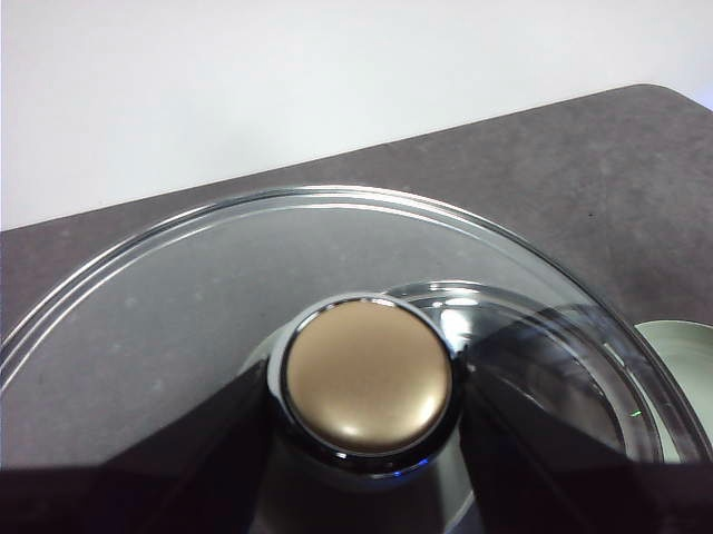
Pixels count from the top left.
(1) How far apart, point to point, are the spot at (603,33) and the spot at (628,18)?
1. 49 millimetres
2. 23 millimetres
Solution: 1. 49 millimetres
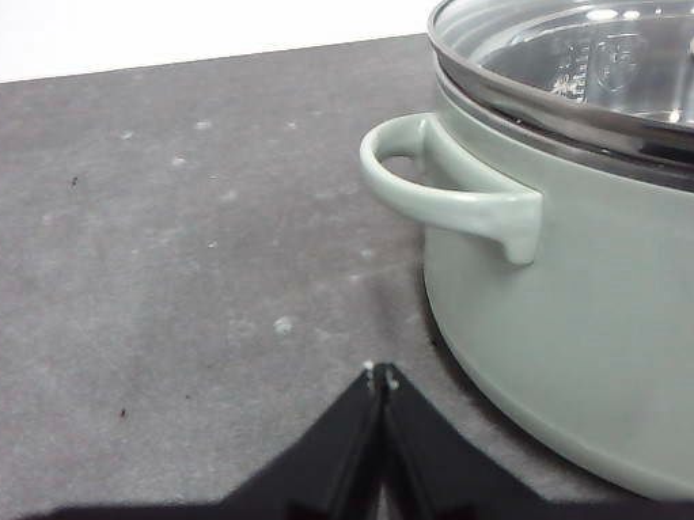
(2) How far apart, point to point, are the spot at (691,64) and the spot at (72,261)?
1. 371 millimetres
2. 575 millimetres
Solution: 1. 371 millimetres
